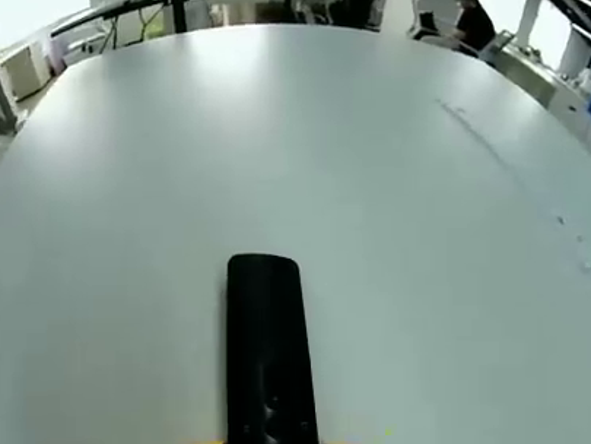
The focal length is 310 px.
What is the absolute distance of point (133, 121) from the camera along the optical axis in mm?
275

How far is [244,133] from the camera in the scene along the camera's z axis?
0.257 metres

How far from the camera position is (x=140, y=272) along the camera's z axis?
0.517 ft

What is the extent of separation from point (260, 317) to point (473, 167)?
26.1 cm

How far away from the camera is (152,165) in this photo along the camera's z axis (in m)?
0.224

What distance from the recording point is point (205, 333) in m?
0.137

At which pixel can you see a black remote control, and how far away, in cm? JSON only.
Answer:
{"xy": [270, 403], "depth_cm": 10.2}

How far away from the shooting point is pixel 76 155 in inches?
9.38

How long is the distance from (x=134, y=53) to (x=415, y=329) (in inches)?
24.99

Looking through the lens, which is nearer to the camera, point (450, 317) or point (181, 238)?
point (450, 317)

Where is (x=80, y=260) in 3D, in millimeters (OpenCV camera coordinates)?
(-134, 17, 160)

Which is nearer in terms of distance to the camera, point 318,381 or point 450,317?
point 318,381

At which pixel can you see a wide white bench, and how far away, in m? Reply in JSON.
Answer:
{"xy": [458, 286], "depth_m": 0.171}

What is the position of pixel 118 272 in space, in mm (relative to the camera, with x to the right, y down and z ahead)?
(-102, 25, 156)

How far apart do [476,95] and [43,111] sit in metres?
0.695

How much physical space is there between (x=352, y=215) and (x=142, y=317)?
0.463 feet

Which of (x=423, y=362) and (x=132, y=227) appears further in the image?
(x=132, y=227)

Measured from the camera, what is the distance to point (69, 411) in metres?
0.099

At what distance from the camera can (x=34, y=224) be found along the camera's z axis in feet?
0.587
